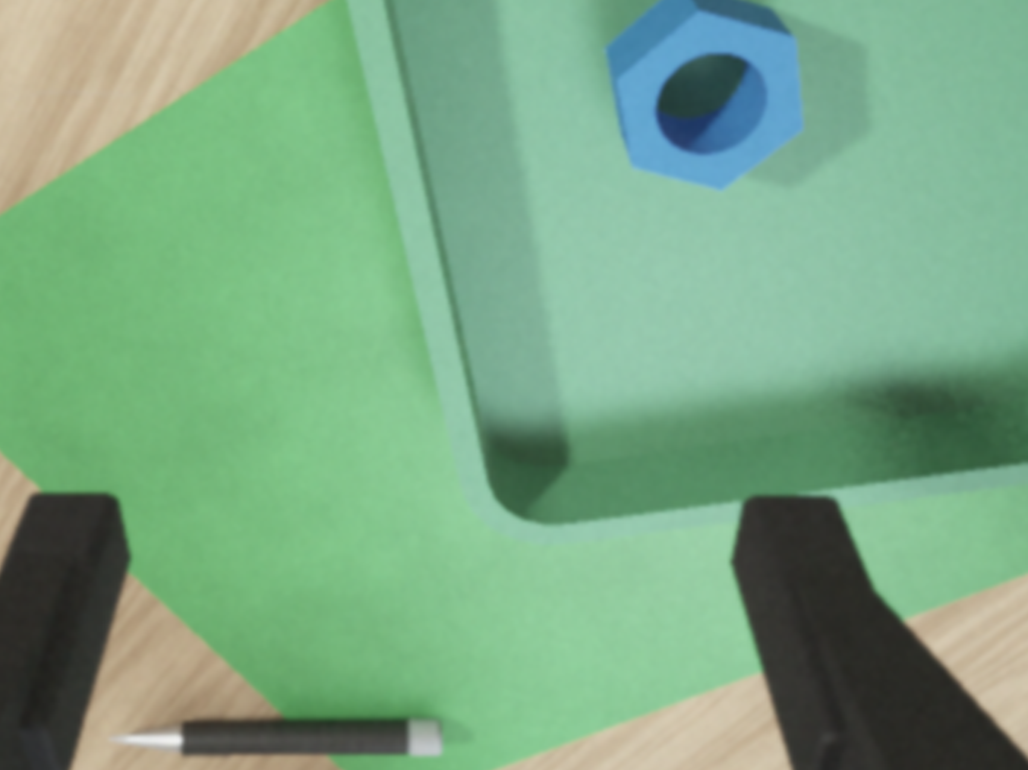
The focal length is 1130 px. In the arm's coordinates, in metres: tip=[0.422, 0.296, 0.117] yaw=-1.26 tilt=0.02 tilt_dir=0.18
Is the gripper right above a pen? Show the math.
Pen: at (294, 736)
Spot straight below the gripper: (424, 103)
Offset right in the picture ≈ -0.040 m
Offset up in the picture ≈ -0.198 m
Picture right, in the arm's axes = (cos(yaw), sin(yaw)) = (cos(-1.26), sin(-1.26)) = (0.306, -0.952)
Picture up, in the arm's axes = (-sin(yaw), cos(yaw)) = (0.952, 0.306)
Move = offset right × picture right + offset up × picture up = -0.040 × (0.306, -0.952) + (-0.198) × (0.952, 0.306) = (-0.201, -0.023) m
New position = tip + move = (0.422, 0.296) + (-0.201, -0.023) = (0.221, 0.273) m
Distance to move = √((-0.201)² + (-0.023)²) = 0.202 m
Lined up (within 0.02 m)? 0.202 ≥ 0.02, so no
